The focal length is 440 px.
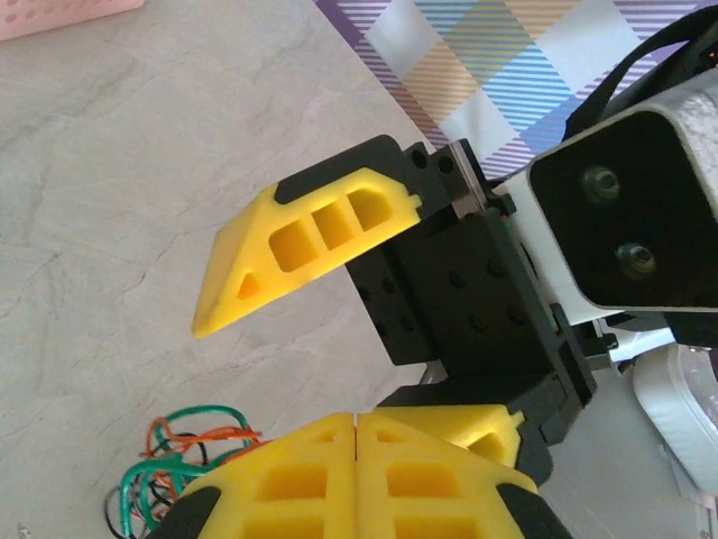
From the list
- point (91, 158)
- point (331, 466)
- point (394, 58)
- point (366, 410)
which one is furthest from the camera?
point (394, 58)

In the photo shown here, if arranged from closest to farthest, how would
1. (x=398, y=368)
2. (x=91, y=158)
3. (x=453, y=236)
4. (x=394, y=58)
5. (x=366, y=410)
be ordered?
(x=453, y=236)
(x=91, y=158)
(x=366, y=410)
(x=398, y=368)
(x=394, y=58)

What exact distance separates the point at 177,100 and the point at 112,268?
0.177 m

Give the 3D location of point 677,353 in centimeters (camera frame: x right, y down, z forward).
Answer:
(48.8, 12.3, 65.5)

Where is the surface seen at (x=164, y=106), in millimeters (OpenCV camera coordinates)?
(-164, -144, 382)

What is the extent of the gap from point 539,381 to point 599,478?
541 millimetres

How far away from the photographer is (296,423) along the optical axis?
33.7 cm

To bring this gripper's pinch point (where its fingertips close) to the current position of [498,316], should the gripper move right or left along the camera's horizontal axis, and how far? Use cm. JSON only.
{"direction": "right", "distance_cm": 4.5}

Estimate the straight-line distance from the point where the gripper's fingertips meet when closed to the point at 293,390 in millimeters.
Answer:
265

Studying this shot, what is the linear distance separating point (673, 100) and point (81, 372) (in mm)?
307

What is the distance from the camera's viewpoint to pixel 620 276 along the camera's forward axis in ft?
0.347

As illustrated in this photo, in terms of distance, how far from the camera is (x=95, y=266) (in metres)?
0.297

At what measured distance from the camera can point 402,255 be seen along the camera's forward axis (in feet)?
0.512

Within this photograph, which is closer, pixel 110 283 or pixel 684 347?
pixel 110 283

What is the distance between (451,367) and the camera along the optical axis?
0.160 m

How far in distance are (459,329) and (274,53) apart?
460mm

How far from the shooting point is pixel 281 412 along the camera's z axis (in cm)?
33.3

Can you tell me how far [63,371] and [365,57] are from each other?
1.996ft

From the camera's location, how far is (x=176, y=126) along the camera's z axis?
1.252 ft

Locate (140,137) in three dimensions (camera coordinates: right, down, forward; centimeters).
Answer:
(-17.2, -10.9, 35.6)

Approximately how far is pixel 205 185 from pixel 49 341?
6.71 inches

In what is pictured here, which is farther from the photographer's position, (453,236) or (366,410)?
(366,410)

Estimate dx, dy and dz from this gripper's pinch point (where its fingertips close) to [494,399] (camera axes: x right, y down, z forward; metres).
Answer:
(0.041, 0.002, 0.035)

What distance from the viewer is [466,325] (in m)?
0.147

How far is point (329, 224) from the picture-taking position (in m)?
0.114

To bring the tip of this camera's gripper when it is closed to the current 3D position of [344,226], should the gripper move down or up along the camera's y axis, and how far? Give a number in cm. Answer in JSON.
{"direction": "up", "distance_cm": 4.7}

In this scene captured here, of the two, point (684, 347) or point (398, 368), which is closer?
point (398, 368)
